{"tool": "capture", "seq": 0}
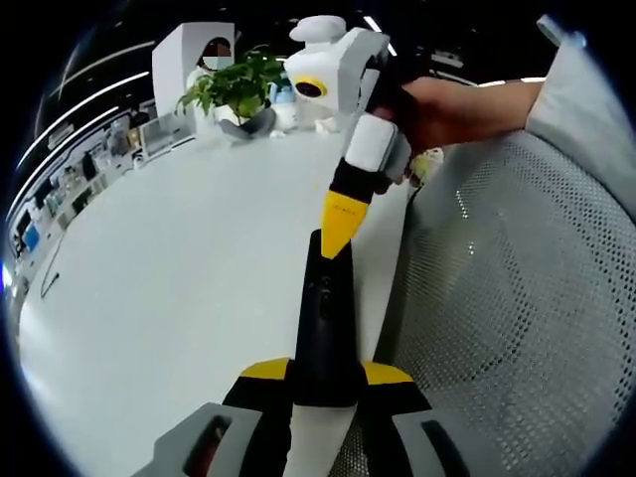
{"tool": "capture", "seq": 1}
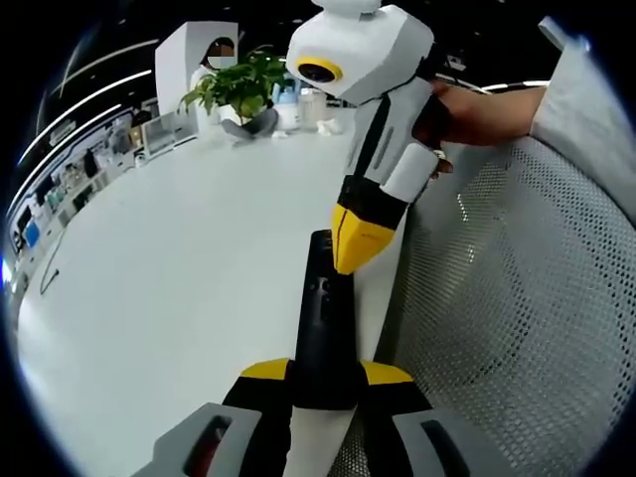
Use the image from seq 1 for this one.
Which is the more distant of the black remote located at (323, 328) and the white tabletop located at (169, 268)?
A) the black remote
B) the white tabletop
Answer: B) the white tabletop
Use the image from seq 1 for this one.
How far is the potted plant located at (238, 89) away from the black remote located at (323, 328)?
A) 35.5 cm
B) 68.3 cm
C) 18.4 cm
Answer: B) 68.3 cm
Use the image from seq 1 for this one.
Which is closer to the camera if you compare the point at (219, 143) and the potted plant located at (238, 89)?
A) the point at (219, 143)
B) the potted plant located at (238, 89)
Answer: B) the potted plant located at (238, 89)
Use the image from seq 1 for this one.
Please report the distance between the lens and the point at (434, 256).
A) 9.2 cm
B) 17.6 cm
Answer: B) 17.6 cm
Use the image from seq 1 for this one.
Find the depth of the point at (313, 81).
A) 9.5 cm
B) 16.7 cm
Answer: A) 9.5 cm
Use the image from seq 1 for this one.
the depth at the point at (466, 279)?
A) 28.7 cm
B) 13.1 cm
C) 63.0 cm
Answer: B) 13.1 cm
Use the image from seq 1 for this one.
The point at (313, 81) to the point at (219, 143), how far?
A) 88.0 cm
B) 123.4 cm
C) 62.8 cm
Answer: C) 62.8 cm
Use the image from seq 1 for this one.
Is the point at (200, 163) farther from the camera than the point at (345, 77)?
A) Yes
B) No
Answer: A) Yes
